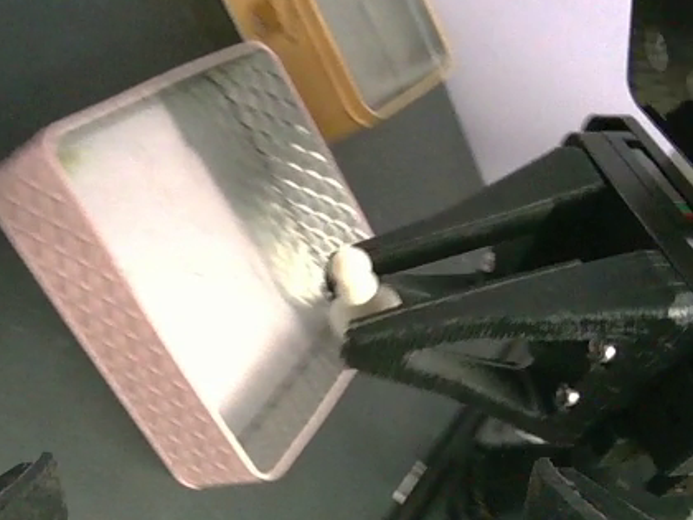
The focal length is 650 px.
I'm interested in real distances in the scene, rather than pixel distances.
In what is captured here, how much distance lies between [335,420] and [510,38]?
0.48 metres

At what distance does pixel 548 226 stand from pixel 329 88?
25.7cm

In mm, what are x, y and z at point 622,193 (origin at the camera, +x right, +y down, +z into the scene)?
(73, -17, 178)

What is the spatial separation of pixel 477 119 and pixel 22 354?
1.938ft

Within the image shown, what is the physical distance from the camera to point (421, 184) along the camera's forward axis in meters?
0.58

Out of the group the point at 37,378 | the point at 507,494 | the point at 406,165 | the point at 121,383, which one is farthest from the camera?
the point at 406,165

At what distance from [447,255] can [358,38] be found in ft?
1.32

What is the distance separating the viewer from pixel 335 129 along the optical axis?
16.99 inches

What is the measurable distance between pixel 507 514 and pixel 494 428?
0.08m

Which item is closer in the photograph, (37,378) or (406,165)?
(37,378)

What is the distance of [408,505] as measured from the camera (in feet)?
1.42

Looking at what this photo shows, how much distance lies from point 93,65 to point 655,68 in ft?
0.86

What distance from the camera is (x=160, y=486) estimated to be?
28.6cm

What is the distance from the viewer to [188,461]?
28.3 cm

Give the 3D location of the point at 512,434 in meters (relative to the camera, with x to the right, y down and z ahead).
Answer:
(0.132, 0.140, 0.526)

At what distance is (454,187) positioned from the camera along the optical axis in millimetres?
637

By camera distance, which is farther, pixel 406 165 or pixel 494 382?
pixel 406 165

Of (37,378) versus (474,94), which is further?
(474,94)

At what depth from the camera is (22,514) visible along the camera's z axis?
7.7 centimetres

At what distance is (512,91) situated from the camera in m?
0.71

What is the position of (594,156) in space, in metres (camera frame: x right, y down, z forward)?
(0.069, -0.029, 0.189)

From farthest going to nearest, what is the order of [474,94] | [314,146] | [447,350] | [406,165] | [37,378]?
[474,94] → [406,165] → [314,146] → [37,378] → [447,350]

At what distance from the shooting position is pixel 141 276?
1.001 ft
